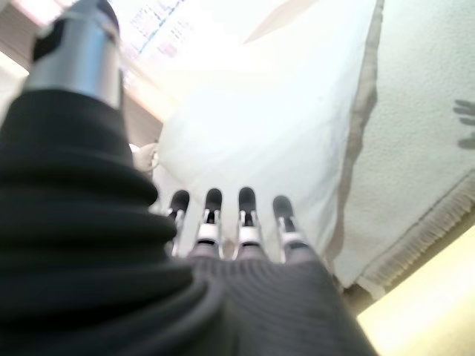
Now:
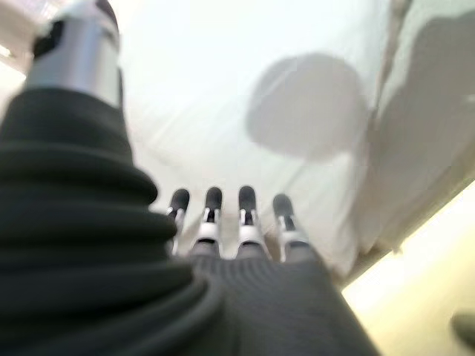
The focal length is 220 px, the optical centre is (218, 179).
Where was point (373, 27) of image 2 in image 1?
[344, 124]
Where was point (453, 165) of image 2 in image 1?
[422, 223]
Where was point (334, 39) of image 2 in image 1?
[316, 131]
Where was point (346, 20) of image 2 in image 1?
[325, 119]
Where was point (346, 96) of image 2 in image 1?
[324, 168]
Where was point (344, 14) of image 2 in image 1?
[324, 115]
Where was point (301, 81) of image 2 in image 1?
[294, 157]
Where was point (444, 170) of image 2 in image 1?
[414, 226]
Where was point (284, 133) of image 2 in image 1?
[282, 190]
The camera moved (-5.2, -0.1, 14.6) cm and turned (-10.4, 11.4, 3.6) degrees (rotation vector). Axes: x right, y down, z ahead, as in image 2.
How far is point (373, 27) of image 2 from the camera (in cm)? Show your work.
Match in image 1: (344, 124)
Lens distortion: small
Corrected for the turn = (344, 124) rotated by (10.4, -11.4, -3.6) degrees = (292, 80)
Shift in x = 292 - 373 = -81 px
Pixels from centre = 292 - 218 = 74 px
Depth = (focal length × move right - pixels from centre × move ahead) / shift = (220 × (-5.2) - 74 × 14.6) / (-81) = (-1144 - 1080.4) / (-81) = -2224.4 / (-81) = 27.5 cm
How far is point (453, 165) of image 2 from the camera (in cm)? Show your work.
Match in image 1: (422, 223)
Lens distortion: small
Corrected for the turn = (422, 223) rotated by (10.4, -11.4, -3.6) degrees = (351, 170)
Shift in x = 351 - 453 = -102 px
Pixels from centre = 351 - 218 = 133 px
Depth = (focal length × move right - pixels from centre × move ahead) / shift = (220 × (-5.2) - 133 × 14.6) / (-102) = (-1144 - 1941.8) / (-102) = -3085.8 / (-102) = 30.3 cm
